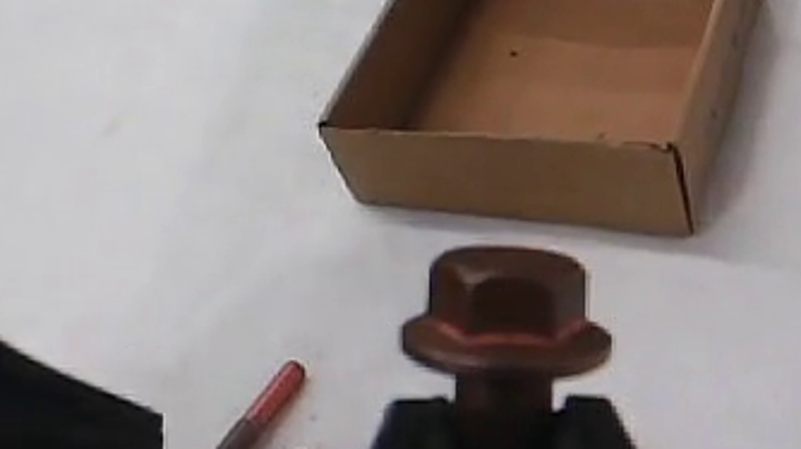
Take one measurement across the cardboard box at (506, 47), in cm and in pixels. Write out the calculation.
Actual size ≈ 15.6 cm
Edge pixels: (370, 33), (744, 73)
Apparent size = sqrt((744 - 370)^2 + (73 - 33)^2) = 376 px
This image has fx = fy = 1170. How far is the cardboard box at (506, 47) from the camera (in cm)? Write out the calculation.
Distance = focal length * actual size / apparent size = 1170 * 15.6 / 376 = 48.5 cm
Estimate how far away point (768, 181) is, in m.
0.45
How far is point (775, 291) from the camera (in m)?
0.42
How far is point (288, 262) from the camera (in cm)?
47.6
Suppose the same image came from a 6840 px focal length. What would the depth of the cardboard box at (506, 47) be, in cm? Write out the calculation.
Distance = focal length * actual size / apparent size = 6840 * 15.6 / 376 = 283.8 cm
